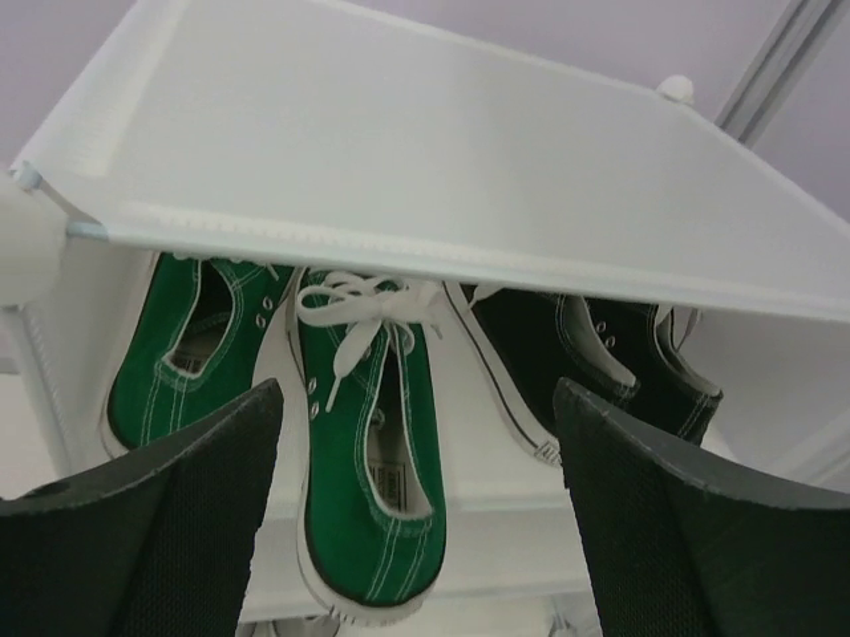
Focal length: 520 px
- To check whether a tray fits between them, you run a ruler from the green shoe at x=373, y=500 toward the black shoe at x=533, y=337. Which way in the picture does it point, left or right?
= right
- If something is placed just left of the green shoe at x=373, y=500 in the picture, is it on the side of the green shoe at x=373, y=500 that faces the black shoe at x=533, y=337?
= no
